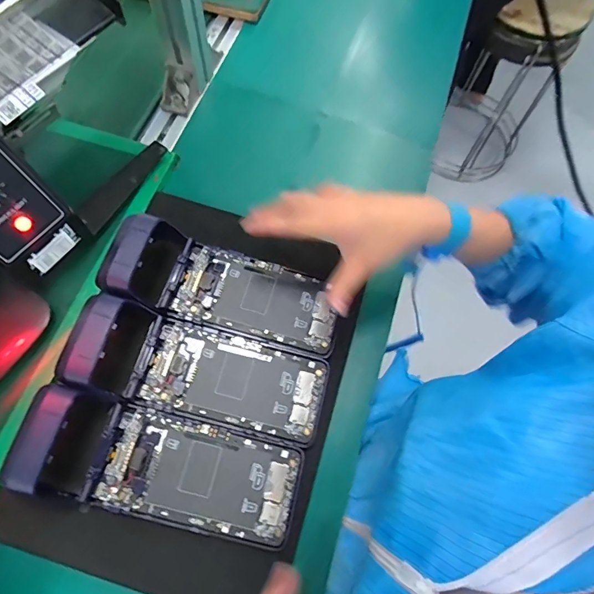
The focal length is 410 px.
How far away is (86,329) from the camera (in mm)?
341

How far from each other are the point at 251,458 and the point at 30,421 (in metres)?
0.18

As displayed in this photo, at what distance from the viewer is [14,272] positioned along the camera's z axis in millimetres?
385

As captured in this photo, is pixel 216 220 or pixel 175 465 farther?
pixel 216 220

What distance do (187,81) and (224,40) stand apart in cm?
11.0

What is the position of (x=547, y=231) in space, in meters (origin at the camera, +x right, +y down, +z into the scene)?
(0.202, -0.053, 0.332)

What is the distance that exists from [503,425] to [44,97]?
398mm

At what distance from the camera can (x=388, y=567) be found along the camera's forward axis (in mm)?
248

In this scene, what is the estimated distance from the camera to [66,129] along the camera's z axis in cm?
46.9

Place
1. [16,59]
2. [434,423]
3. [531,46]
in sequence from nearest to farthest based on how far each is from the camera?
1. [434,423]
2. [16,59]
3. [531,46]

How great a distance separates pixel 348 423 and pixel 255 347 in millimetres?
118

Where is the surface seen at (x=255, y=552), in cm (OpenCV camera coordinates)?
(-3.3, 20.1, 32.5)

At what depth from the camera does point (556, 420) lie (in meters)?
0.22

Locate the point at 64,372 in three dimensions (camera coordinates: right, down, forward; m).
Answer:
(-0.187, 0.060, 0.332)

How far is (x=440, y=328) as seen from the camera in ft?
2.25

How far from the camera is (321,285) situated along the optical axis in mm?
412

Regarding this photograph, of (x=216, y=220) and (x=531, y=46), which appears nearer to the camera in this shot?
(x=216, y=220)

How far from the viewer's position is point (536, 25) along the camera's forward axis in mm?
1073

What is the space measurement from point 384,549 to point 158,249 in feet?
1.08

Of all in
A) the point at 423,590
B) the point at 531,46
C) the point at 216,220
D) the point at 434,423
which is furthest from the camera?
the point at 531,46

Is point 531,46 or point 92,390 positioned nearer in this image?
point 92,390

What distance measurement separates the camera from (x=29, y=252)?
0.35 meters

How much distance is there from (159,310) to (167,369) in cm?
5.5
